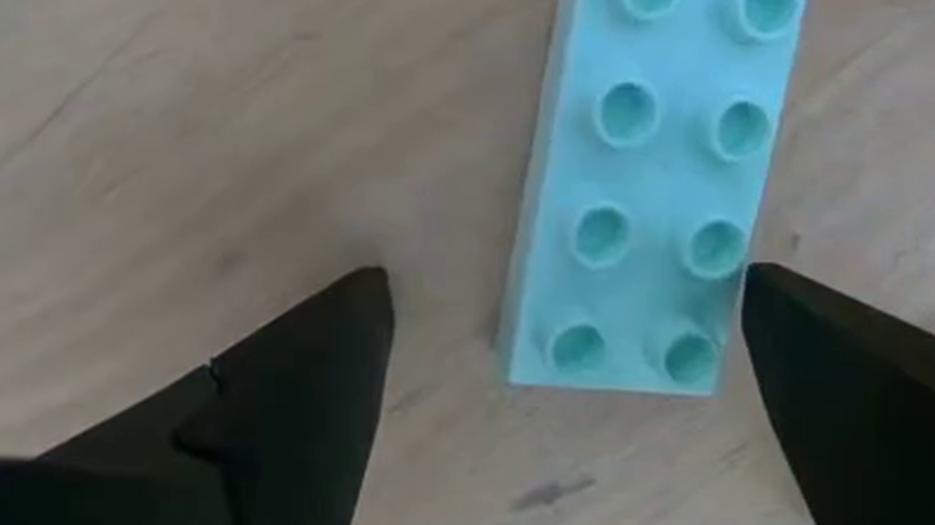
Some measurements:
Which way should the blue block seen at x=680, y=3 slide to reach the nearer side edge of the photo, left or right? -> Right.
Dragging the blue block seen at x=680, y=3 to the right in the image: away from the centre or toward the centre? -> Away from the centre.
